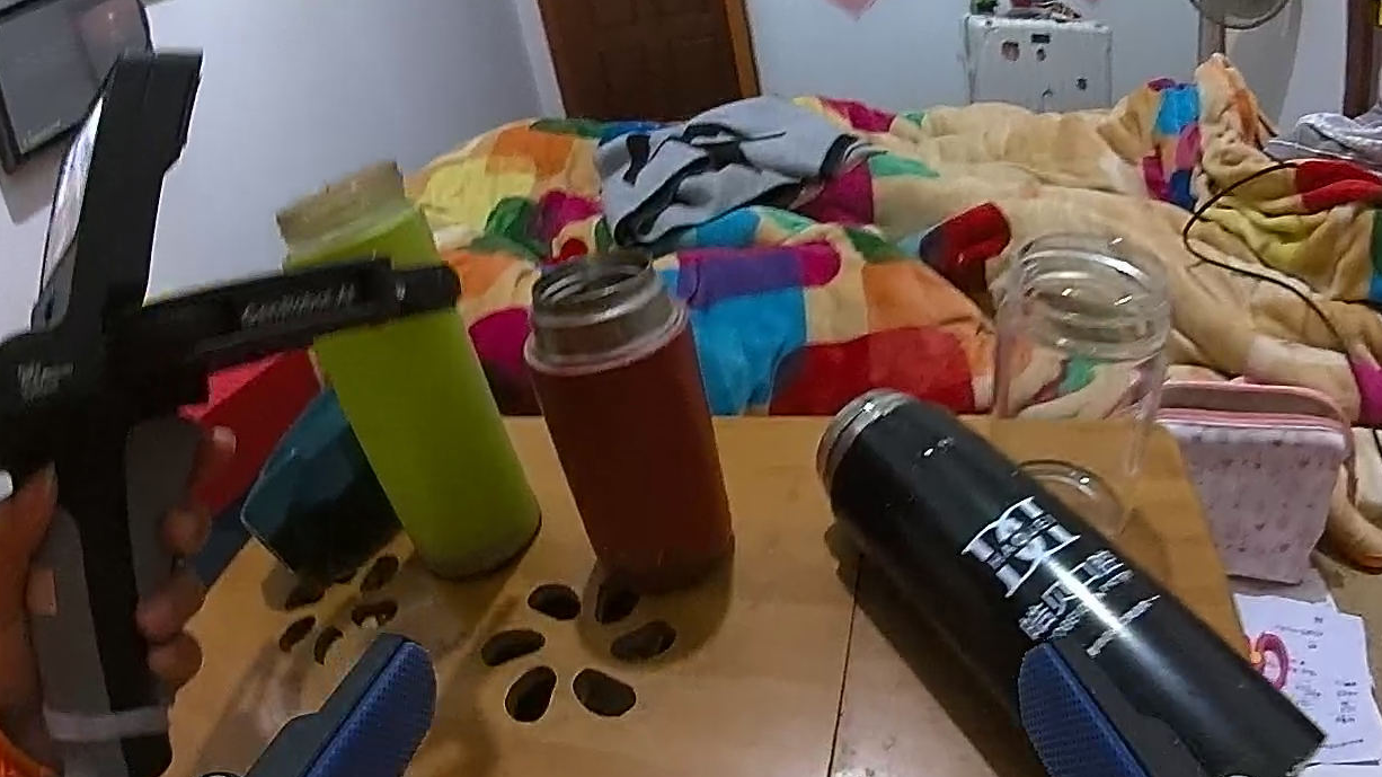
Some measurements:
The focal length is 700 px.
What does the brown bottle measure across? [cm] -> 5.6
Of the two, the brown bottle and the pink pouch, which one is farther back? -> pink pouch
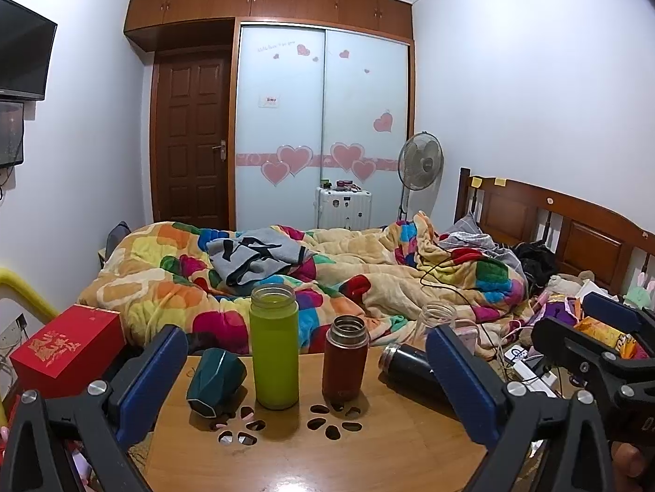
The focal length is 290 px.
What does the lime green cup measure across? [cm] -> 6.1
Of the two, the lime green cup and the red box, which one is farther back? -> red box
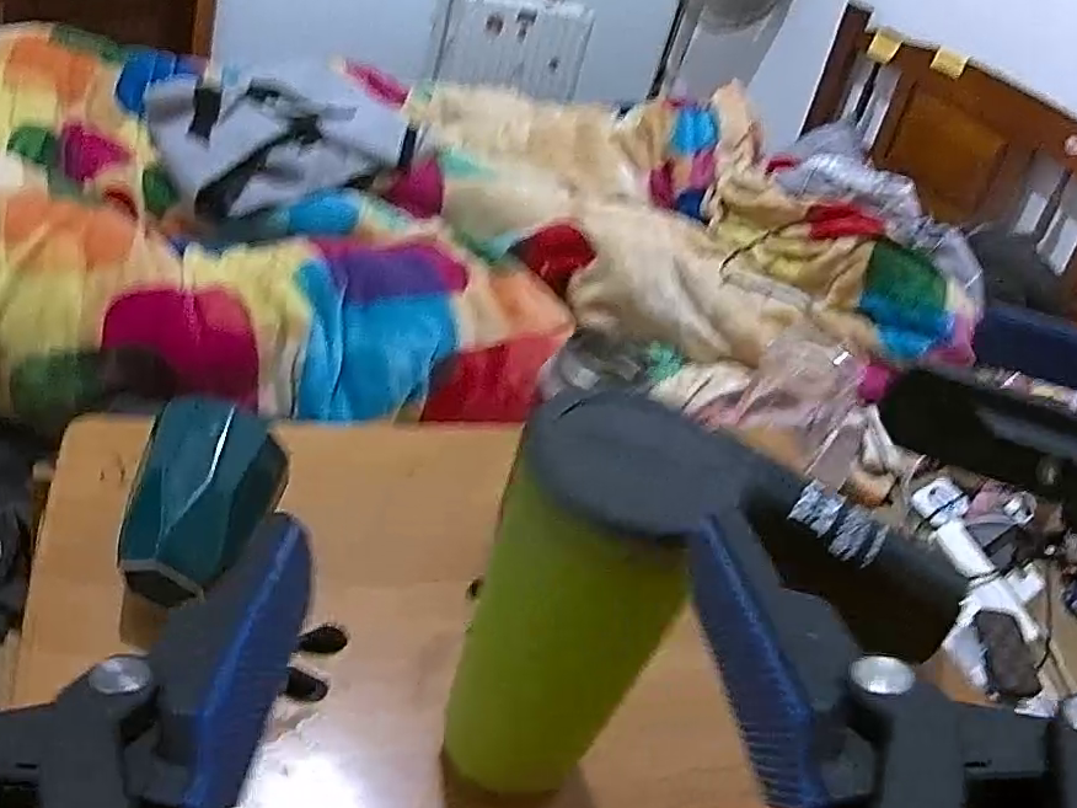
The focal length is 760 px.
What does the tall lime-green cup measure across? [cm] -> 5.8
